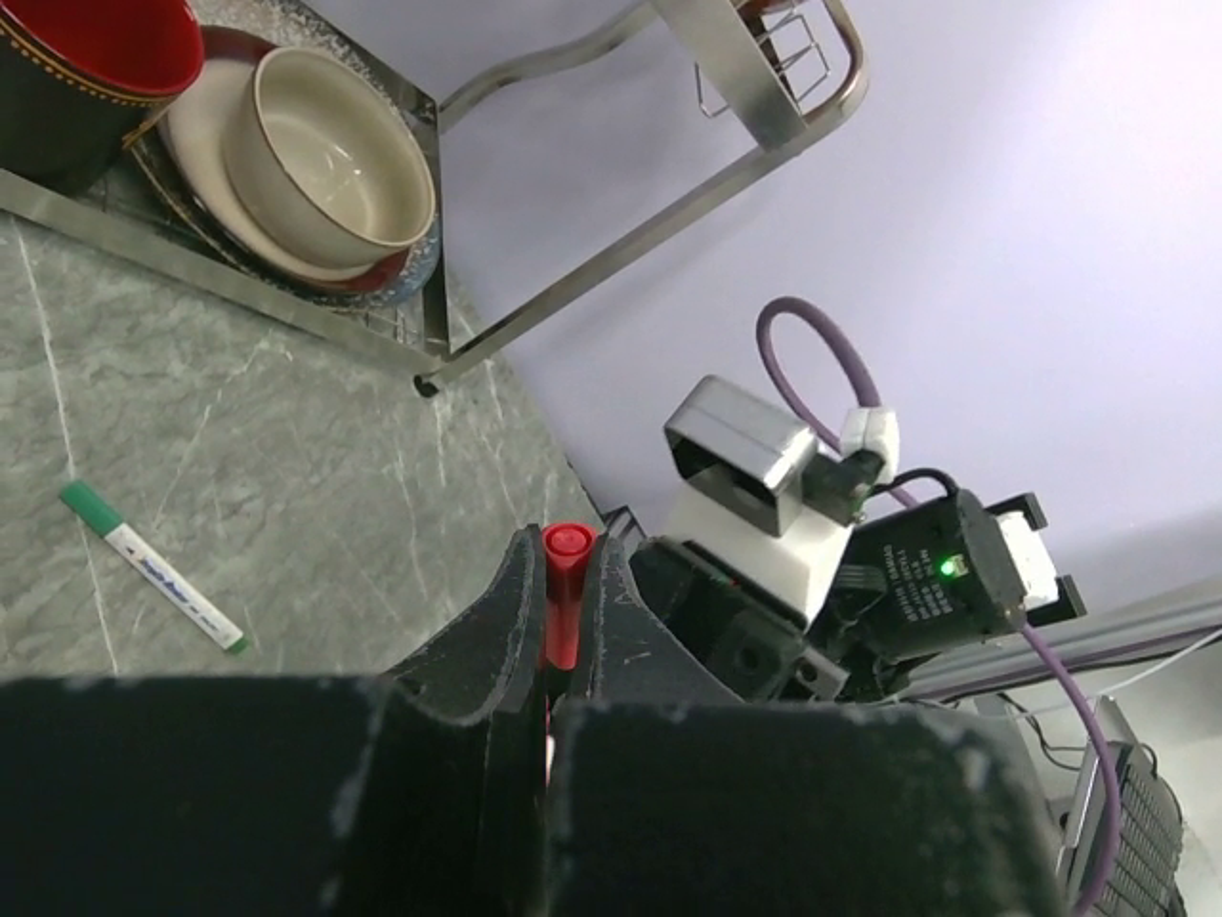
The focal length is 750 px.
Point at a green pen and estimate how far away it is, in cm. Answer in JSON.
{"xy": [79, 495], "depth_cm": 37.6}
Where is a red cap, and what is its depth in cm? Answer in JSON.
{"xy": [566, 539], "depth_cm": 13.5}
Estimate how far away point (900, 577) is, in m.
0.276
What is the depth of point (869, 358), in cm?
70.7
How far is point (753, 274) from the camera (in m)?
0.712
